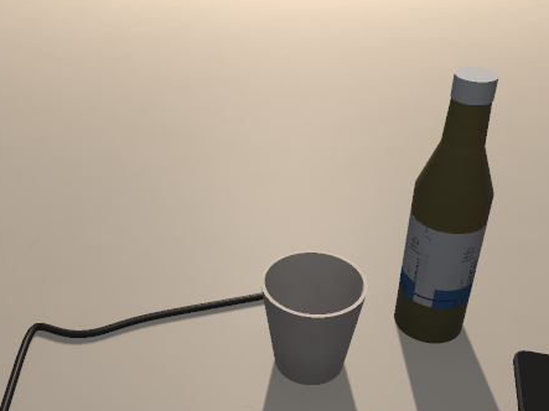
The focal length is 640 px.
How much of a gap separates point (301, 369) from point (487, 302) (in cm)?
20.9

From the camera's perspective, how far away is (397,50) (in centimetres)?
121.9

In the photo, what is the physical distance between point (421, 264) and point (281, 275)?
11.3cm

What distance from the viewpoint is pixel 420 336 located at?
0.553 meters

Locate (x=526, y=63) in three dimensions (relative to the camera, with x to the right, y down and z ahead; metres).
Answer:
(0.447, -0.252, 1.160)

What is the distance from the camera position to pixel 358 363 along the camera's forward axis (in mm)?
532

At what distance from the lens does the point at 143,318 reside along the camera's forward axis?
0.566m

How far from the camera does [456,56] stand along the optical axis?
46.91 inches

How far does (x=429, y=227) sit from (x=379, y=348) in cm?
12.0

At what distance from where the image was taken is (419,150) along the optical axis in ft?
2.844

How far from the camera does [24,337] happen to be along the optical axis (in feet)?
1.777

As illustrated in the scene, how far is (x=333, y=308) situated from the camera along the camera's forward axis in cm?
53.5

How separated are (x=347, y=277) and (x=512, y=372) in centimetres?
15.8

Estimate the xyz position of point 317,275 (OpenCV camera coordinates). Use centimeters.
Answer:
(3.6, 5.8, 53.1)
